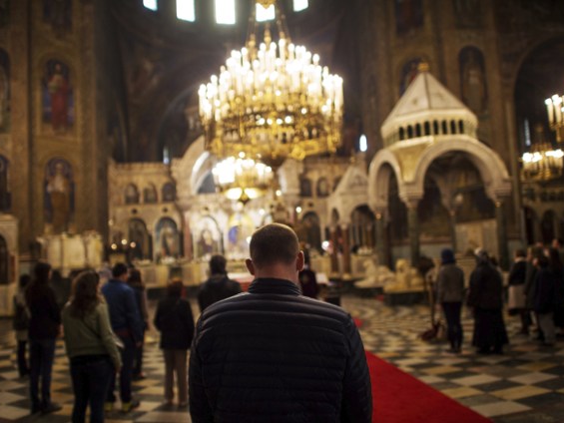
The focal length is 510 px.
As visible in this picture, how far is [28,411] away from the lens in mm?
5185

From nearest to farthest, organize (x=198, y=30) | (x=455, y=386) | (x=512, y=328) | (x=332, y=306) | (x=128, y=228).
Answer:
(x=332, y=306) → (x=455, y=386) → (x=512, y=328) → (x=128, y=228) → (x=198, y=30)

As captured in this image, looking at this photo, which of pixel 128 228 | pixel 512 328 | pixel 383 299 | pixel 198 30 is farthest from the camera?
pixel 198 30

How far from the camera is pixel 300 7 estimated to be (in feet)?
92.8

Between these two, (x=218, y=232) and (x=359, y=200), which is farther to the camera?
(x=218, y=232)

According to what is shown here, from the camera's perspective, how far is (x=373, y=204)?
15.0m

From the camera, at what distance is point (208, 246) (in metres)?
23.9

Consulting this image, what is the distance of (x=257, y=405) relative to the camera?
162cm

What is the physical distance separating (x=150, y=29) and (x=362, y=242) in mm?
15347

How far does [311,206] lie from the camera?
78.3ft

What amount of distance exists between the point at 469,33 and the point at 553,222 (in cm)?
854

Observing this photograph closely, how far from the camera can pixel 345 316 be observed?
1722 millimetres

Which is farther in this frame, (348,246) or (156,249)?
(156,249)

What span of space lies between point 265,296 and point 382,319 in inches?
388

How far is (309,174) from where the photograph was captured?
2410 cm

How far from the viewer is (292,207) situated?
23.2m

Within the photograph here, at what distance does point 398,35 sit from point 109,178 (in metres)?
13.0

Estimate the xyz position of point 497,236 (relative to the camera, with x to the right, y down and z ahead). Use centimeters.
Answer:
(585, 69, 1391)

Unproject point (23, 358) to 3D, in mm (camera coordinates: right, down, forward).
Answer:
(-3392, 1932, 6591)

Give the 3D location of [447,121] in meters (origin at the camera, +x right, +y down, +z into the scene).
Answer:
(4.52, -2.46, 13.94)

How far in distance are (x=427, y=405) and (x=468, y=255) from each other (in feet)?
33.8

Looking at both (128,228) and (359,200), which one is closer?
(359,200)

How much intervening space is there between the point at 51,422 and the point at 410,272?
10752mm
